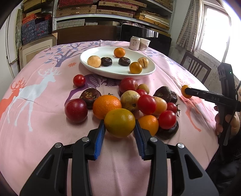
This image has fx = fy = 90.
Question: Judging by the image, how wide do you think the yellow-green mandarin located at [119, 123] is? Use inches. Digits only.
Answer: 1.4

Question: When you look at this picture and think about how far things are from the camera, which would you say is nearer, the wooden chair located at [196, 67] or the yellow-green mandarin located at [119, 123]?
Answer: yellow-green mandarin

Question: distance camera the paper cup located at [144, 44]
Use inches. Digits only.
Answer: 20.0

